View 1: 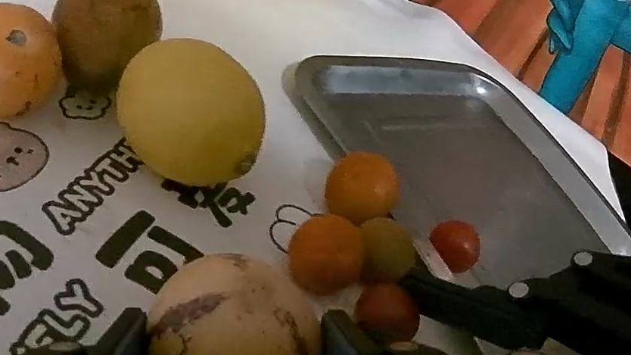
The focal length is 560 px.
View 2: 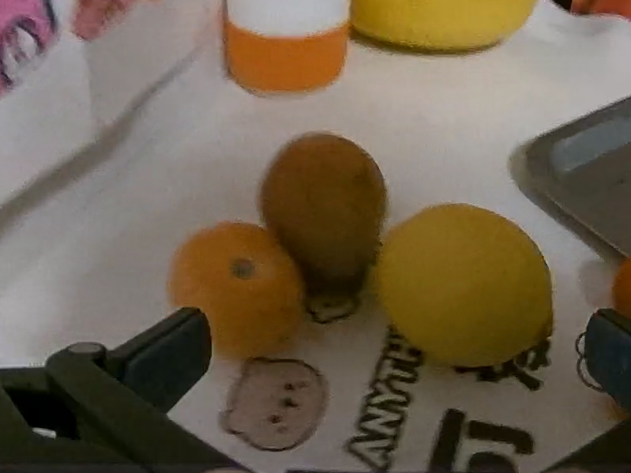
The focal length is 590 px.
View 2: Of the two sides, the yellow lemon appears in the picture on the right.
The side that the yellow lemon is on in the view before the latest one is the left.
